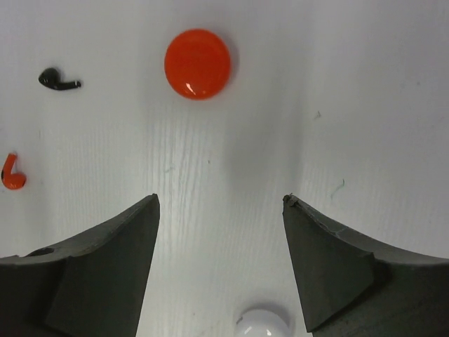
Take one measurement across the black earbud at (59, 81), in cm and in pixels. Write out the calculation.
Actual size ~ 2.8 cm
Opposite edges: (41, 73), (73, 88)
Size in pixels = sqrt((73 - 41)**2 + (88 - 73)**2) = 35 px
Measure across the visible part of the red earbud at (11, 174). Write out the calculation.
Actual size ~ 2.6 cm
Opposite edges: (5, 160), (18, 188)
Size in pixels = sqrt((18 - 5)**2 + (188 - 160)**2) = 31 px
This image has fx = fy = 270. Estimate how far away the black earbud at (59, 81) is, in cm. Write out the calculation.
Distance from the camera = focal length * actual size / size in pixels = 270 * 2.8 / 35 = 21.6 cm
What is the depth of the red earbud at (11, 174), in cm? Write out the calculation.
Distance from the camera = focal length * actual size / size in pixels = 270 * 2.6 / 31 = 22.6 cm
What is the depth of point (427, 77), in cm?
19.0
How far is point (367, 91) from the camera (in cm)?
19.7
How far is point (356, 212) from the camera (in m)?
0.214
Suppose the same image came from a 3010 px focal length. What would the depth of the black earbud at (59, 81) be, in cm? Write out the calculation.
Distance from the camera = focal length * actual size / size in pixels = 3010 * 2.8 / 35 = 240.8 cm
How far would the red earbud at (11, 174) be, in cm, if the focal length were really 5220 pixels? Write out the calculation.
Distance from the camera = focal length * actual size / size in pixels = 5220 * 2.6 / 31 = 437.8 cm
